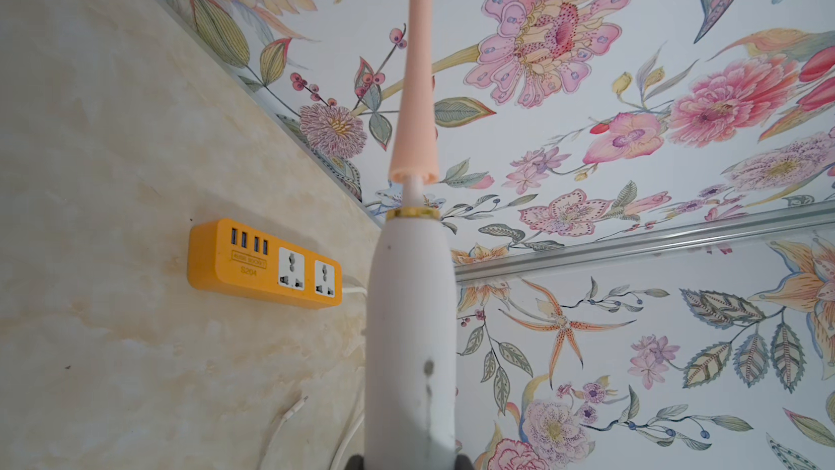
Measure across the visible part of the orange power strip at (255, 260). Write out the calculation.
Actual span ≈ 15.4 cm
Edges: (188, 250), (341, 275)
Apparent span = √((341 - 188)² + (275 - 250)²) = 155 px
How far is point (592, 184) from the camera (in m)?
0.537
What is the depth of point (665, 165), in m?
0.500
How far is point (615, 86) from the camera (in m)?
0.375
